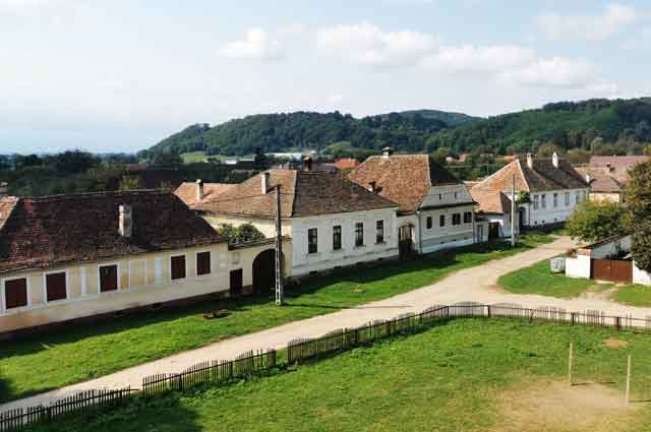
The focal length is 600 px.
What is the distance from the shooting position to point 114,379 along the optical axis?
20516mm

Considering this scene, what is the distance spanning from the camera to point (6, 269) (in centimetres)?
2472

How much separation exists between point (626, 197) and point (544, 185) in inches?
1032

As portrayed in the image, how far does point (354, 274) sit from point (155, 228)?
13643 mm

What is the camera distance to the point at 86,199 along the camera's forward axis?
99.7ft

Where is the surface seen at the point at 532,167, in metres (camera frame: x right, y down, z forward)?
(22.34, -5.27, 65.06)

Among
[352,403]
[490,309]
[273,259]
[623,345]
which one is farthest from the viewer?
[273,259]

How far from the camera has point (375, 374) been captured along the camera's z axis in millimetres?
20641

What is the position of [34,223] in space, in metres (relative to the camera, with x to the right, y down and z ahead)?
(-13.33, 0.33, 27.58)

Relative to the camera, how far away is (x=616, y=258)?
129 feet

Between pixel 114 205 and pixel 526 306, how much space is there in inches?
848

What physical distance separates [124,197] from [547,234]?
40.9m

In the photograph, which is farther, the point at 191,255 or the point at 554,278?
the point at 554,278

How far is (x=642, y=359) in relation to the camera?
2198 cm

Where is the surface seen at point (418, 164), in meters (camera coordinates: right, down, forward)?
(7.64, -4.26, 49.50)

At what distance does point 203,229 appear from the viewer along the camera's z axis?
3253cm

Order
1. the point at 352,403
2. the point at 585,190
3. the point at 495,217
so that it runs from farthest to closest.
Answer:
the point at 585,190 > the point at 495,217 > the point at 352,403

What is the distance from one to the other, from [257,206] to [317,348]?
17.6m

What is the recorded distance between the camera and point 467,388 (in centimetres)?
1923

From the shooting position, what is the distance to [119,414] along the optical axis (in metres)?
17.1

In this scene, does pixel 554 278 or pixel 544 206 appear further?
pixel 544 206

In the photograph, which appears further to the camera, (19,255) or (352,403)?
(19,255)

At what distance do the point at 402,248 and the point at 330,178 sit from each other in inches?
315
